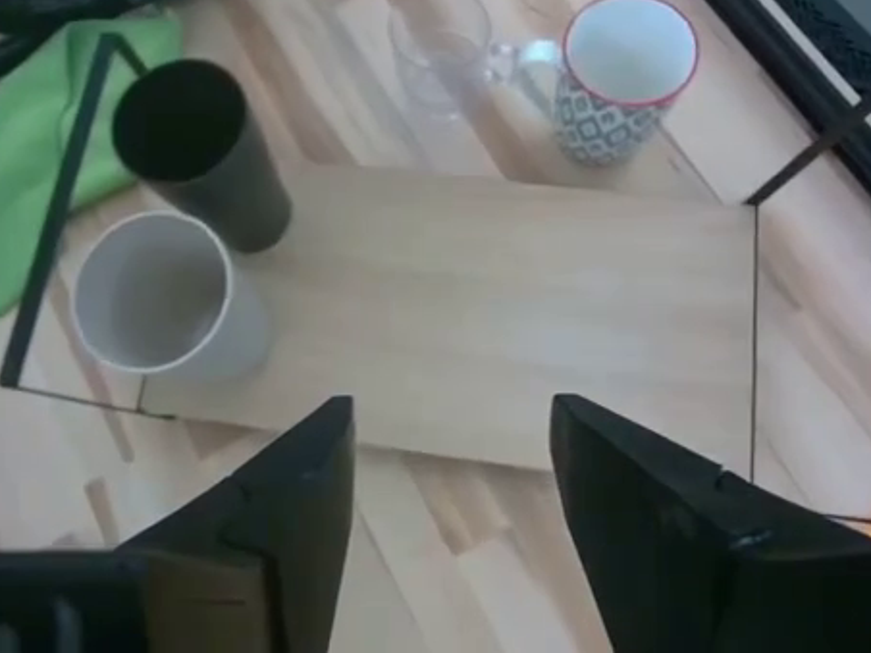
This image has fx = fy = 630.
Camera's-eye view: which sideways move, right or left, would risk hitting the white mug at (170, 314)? left
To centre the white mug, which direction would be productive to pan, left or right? left
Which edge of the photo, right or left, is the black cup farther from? right
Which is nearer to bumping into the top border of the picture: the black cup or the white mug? the black cup
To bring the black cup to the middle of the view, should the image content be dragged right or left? right
